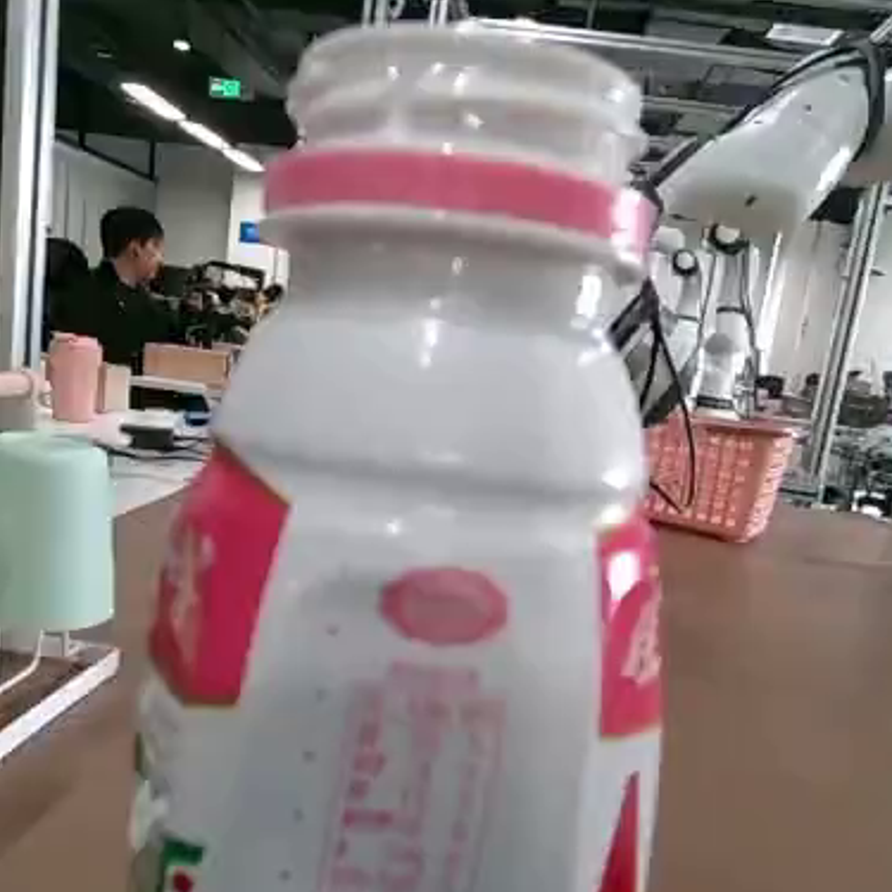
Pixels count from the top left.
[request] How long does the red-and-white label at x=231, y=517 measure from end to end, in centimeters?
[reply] 2.3 cm
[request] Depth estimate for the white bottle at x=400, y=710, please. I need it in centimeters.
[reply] 8.3 cm
